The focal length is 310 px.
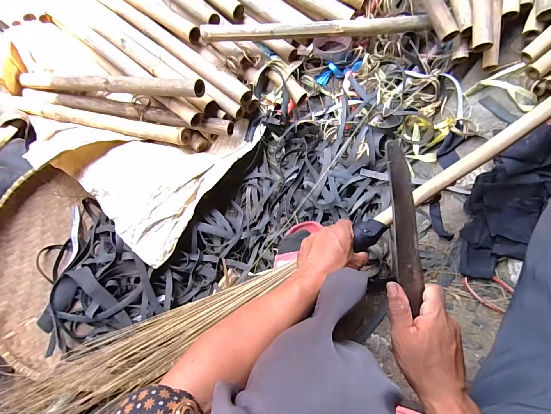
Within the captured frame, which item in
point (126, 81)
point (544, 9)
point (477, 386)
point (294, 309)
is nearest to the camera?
point (294, 309)

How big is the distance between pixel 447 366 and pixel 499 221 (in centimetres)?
33.0

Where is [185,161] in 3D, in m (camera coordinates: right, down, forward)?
(-0.217, -0.110, 0.740)

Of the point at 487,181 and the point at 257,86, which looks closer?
the point at 487,181

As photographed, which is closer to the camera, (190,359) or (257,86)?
(190,359)

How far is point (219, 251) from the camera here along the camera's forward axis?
73.2 centimetres

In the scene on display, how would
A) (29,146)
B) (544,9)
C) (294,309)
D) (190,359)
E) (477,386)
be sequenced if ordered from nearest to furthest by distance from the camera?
(190,359) < (294,309) < (477,386) < (544,9) < (29,146)

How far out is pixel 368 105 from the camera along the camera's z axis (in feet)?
2.248

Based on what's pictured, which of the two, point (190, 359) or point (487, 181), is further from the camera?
point (487, 181)

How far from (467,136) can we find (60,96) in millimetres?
965

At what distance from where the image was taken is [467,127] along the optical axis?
1.903ft

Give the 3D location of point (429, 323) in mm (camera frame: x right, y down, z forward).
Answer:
(180, 136, 361)

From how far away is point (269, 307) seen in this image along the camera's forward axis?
386 millimetres

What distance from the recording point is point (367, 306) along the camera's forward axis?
1.989ft

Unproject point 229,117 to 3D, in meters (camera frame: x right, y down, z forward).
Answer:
(-0.108, -0.211, 0.729)

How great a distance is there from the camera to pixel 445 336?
1.162 feet

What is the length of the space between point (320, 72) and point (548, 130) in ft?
1.482

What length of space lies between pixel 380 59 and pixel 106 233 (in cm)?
75.7

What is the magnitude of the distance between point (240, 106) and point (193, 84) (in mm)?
113

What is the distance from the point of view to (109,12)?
2.639 ft

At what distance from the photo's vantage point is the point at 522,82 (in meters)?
0.592

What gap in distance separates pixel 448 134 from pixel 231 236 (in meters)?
0.497

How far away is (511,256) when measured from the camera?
55.1 cm
